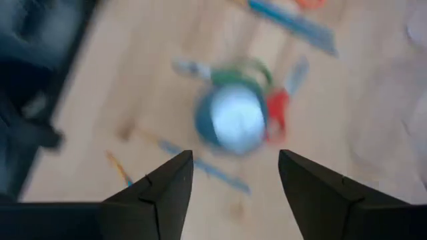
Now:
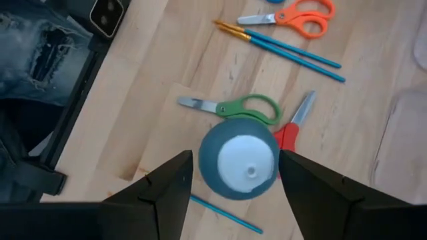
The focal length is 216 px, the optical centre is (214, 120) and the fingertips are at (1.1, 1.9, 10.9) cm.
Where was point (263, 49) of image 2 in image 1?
[258, 17]
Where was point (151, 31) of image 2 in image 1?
out of view
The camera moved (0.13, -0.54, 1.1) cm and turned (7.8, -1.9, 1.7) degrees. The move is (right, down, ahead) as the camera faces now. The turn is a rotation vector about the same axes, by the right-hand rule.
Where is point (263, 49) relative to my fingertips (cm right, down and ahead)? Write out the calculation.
In image 1: (258, 17)
Lens distortion: small
Corrected for the turn = (258, 17) rotated by (-7.8, 1.9, -1.7) degrees = (260, 49)
Disparity in x = 260 - 263 = -3 px, too small to triangulate
Depth: about 27.1 cm
Right of the camera = (x - centre x) * depth / focal length = (263 - 214) * 27.1 / 216 = 6.1 cm
Down from the camera = (y - centre y) * depth / focal length = (49 - 120) * 27.1 / 216 = -8.9 cm
From the fingertips = (right, down, depth) - fingertips = (6.1, -8.9, 27.1) - (1.1, 1.9, 10.9) = (5.0, -10.8, 16.2) cm
Would closing now pinch that exact spot? no
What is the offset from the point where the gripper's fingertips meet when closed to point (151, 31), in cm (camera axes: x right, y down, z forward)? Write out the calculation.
In image 1: out of view, so can't triangulate
Depth: about 26.9 cm
Right of the camera: about -7.9 cm
Down from the camera: about -11.3 cm
From the fingertips = (right, down, depth) - fingertips = (-7.9, -11.3, 26.9) - (1.1, 1.9, 10.9) = (-9.0, -13.2, 16.0) cm
Would closing now pinch that exact spot? no
